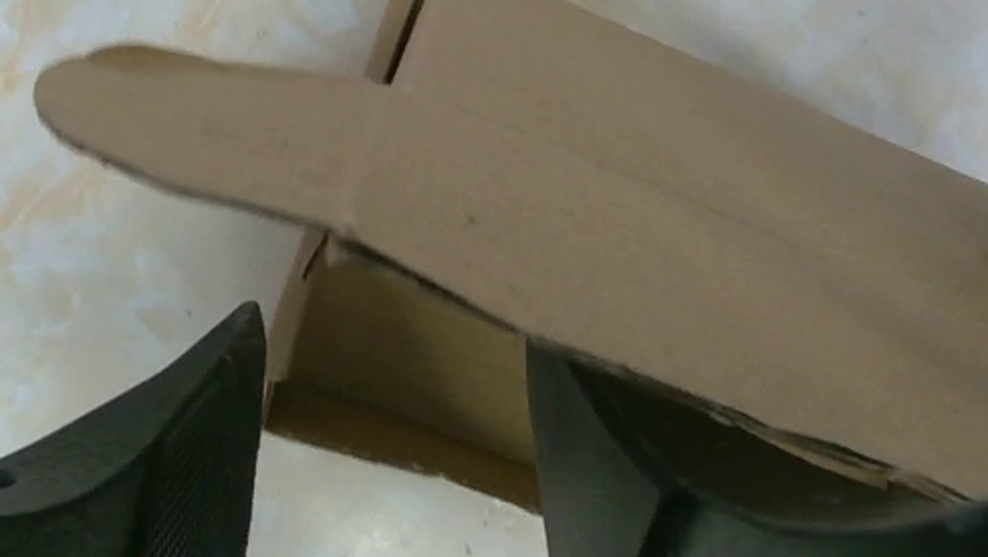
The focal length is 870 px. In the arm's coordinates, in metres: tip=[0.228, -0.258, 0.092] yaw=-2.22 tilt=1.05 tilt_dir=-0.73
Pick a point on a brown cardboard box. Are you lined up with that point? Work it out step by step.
Brown cardboard box: at (579, 194)
Where the gripper would land if lowered straight down: (401, 317)
Error right in the picture ~ 0.020 m
Error up in the picture ~ 0.015 m
Picture right, in the arm's axes = (cos(yaw), sin(yaw)) = (cos(-2.22), sin(-2.22)) = (-0.605, -0.797)
Picture up, in the arm's axes = (-sin(yaw), cos(yaw)) = (0.797, -0.605)
Move = error right * picture right + error up * picture up = 0.020 * (-0.605, -0.797) + 0.015 * (0.797, -0.605) = (0.000, -0.025) m
New position = tip + move = (0.228, -0.258) + (0.000, -0.025) = (0.228, -0.283) m
Length of the move = sqrt(0.000**2 + (-0.025)**2) = 0.025 m
Lined up (within 0.02 m)? 0.025 >= 0.02, so no
